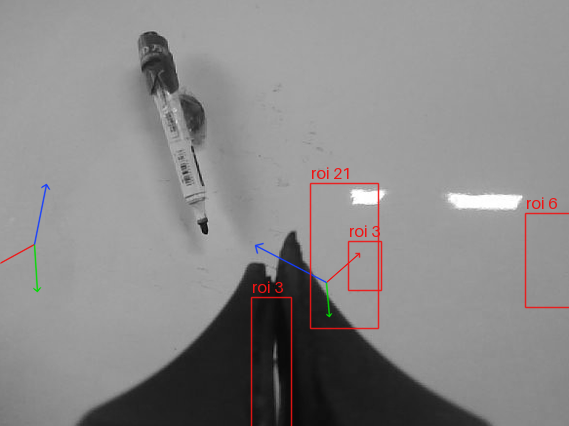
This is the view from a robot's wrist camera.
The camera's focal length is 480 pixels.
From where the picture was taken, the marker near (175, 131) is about 0.308 metres away.
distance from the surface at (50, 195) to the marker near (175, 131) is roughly 0.109 metres
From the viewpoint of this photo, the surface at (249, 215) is 0.331 metres away.
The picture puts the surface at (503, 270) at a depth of 0.316 metres.
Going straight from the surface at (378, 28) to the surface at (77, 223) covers 0.251 metres.
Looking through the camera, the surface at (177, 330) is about 0.332 metres away.
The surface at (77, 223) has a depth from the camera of 0.339 metres.
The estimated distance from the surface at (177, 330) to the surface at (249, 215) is 0.092 metres.
